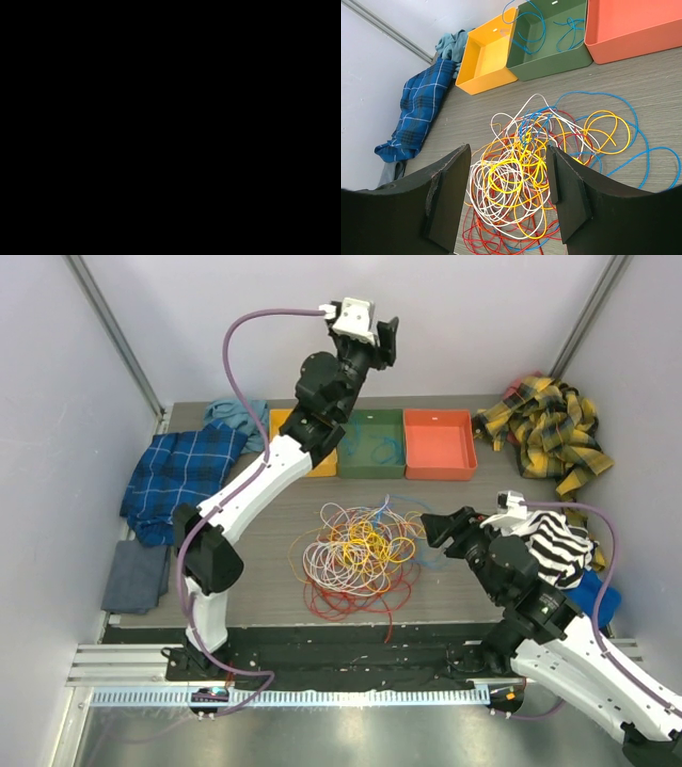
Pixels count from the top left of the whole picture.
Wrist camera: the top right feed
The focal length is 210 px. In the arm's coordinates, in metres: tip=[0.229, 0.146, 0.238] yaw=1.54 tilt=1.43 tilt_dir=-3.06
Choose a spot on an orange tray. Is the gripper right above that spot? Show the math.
Orange tray: pixel (629, 44)
Going straight down, the gripper lands at: (601, 200)
Gap right in the picture ≈ 0.102 m
Gap up in the picture ≈ 0.228 m
Picture right, in the arm's axes = (cos(yaw), sin(yaw)) = (cos(1.54), sin(1.54)) = (0.031, 1.000)
Picture up, in the arm's axes = (-sin(yaw), cos(yaw)) = (-1.000, 0.031)
Move = gap right × picture right + gap up × picture up = 0.102 × (0.031, 1.000) + 0.228 × (-1.000, 0.031) = (-0.225, 0.109) m
Target = tip + move = (0.229, 0.146) + (-0.225, 0.109) = (0.004, 0.255) m
Distance to move = √((-0.225)² + 0.109²) = 0.250 m
Lined up (within 0.02 m)? 0.250 ≥ 0.02, so no
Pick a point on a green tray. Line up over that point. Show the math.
Green tray: pixel (549, 64)
Going straight down, the gripper lands at: (601, 200)
Gap right in the picture ≈ -0.038 m
Gap up in the picture ≈ 0.266 m
Picture right, in the arm's axes = (cos(yaw), sin(yaw)) = (cos(1.54), sin(1.54)) = (0.031, 1.000)
Picture up, in the arm's axes = (-sin(yaw), cos(yaw)) = (-1.000, 0.031)
Move = gap right × picture right + gap up × picture up = -0.038 × (0.031, 1.000) + 0.266 × (-1.000, 0.031) = (-0.267, -0.030) m
Target = tip + move = (0.229, 0.146) + (-0.267, -0.030) = (-0.038, 0.116) m
Distance to move = √((-0.267)² + (-0.030)²) = 0.269 m
Lined up before the move (within 0.02 m)? 0.269 ≥ 0.02, so no
